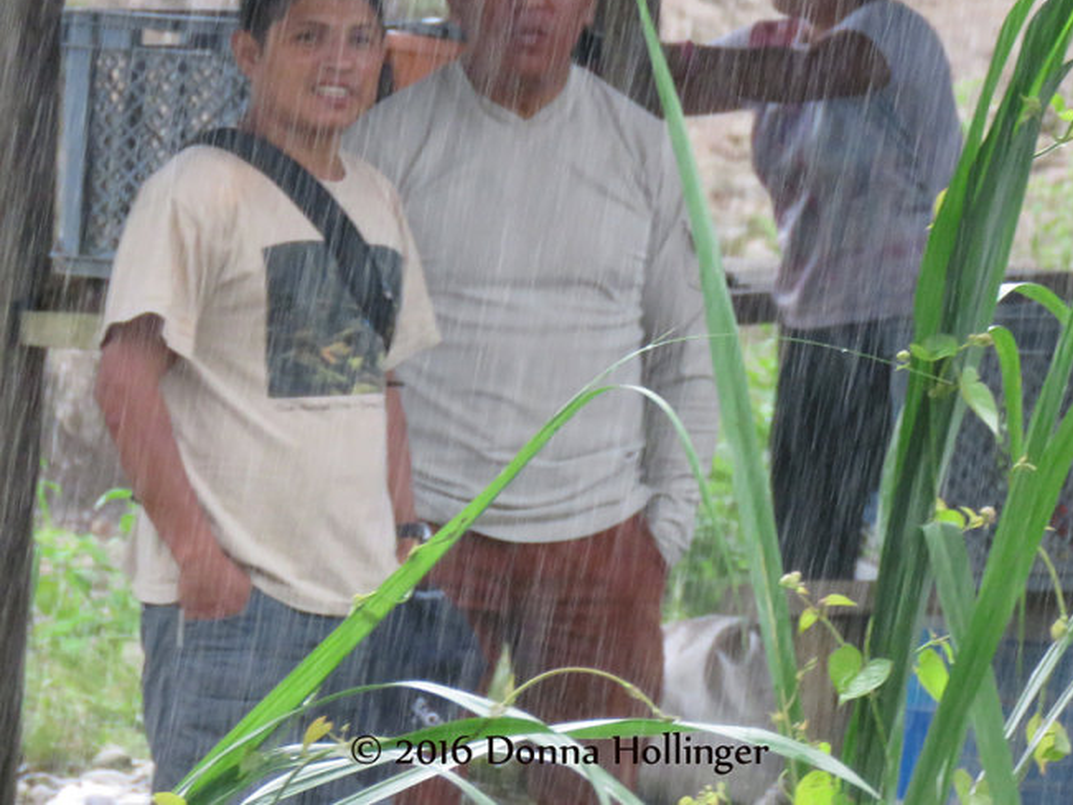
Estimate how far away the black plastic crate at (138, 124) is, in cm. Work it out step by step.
Edges: (104, 9), (104, 278)
Physical span ≈ 33.2 cm
Span in pixels = 278 - 9 = 269 px
Focal length ≈ 8860 px
Depth = focal length * physical span / span in pixels = 8860 * 33.2 / 269 = 1093.5 cm
